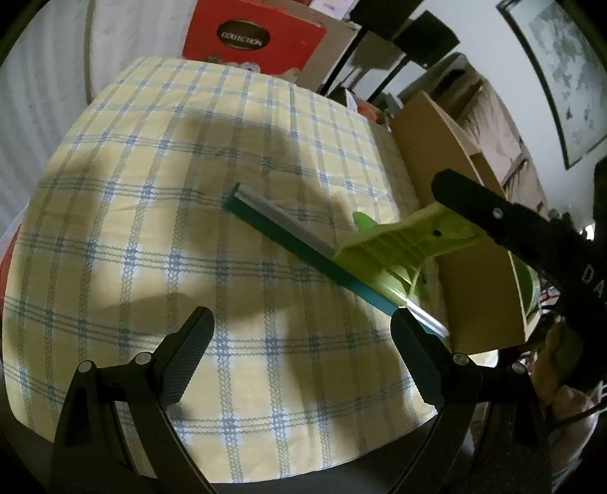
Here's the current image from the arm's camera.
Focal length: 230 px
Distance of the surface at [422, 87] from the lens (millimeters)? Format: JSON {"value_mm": 804}
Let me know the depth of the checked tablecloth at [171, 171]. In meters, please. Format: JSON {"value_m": 0.142}
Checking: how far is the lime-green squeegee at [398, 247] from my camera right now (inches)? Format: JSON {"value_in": 5.5}
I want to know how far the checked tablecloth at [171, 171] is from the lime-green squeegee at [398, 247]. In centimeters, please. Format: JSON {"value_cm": 16.2}
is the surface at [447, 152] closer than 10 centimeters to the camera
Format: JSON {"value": false}
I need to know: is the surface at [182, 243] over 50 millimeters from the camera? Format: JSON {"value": true}
